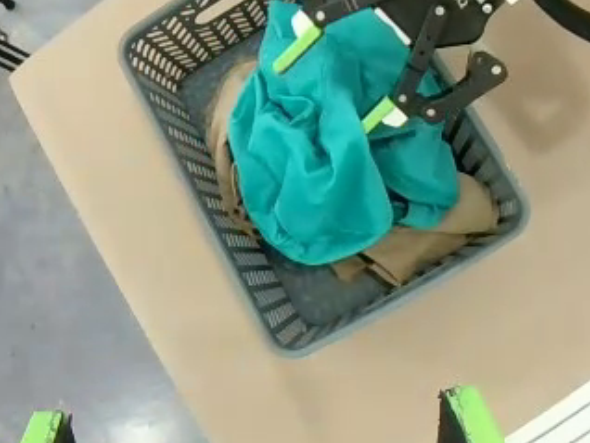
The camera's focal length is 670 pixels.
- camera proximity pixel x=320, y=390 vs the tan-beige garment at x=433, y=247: the tan-beige garment at x=433, y=247
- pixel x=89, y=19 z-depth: 68.3 centimeters
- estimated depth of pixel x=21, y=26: 167.5 centimeters
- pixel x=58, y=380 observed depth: 158.6 centimeters
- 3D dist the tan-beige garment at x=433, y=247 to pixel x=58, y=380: 132.2 centimeters
